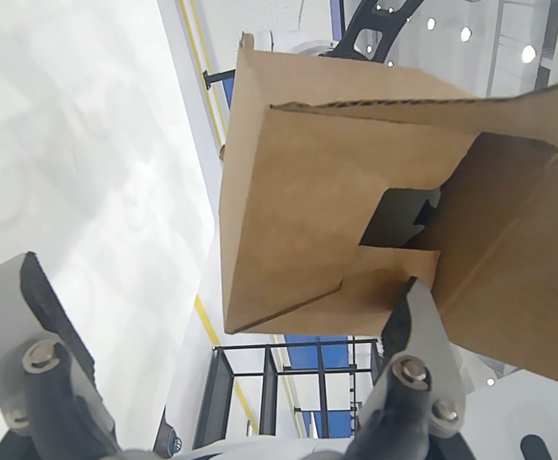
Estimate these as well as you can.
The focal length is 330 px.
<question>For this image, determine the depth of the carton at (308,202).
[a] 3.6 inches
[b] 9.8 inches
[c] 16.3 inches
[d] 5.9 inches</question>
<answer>[a] 3.6 inches</answer>
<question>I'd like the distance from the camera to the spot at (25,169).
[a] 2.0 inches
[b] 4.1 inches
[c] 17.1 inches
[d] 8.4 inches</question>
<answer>[d] 8.4 inches</answer>
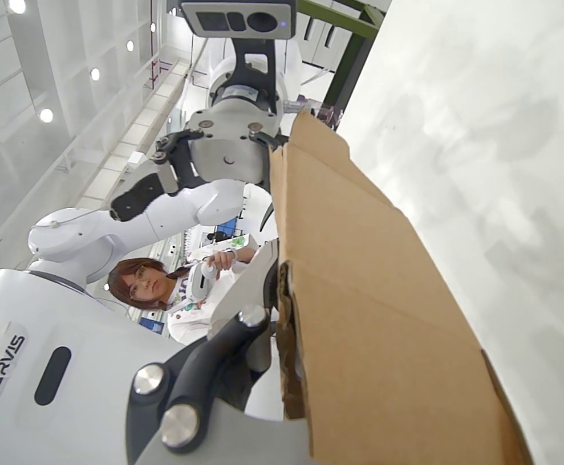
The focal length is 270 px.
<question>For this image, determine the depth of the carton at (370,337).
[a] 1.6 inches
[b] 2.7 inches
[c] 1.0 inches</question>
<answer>[b] 2.7 inches</answer>
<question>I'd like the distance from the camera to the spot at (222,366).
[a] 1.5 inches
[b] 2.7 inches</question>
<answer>[b] 2.7 inches</answer>
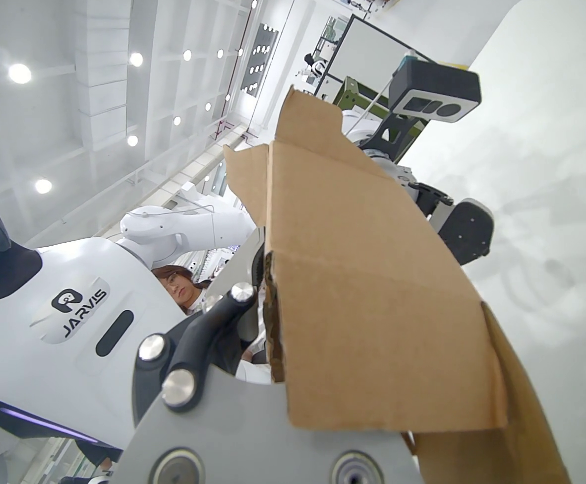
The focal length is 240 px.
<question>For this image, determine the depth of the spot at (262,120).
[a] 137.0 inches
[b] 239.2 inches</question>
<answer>[b] 239.2 inches</answer>
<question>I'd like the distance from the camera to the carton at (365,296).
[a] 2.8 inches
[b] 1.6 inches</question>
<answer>[a] 2.8 inches</answer>
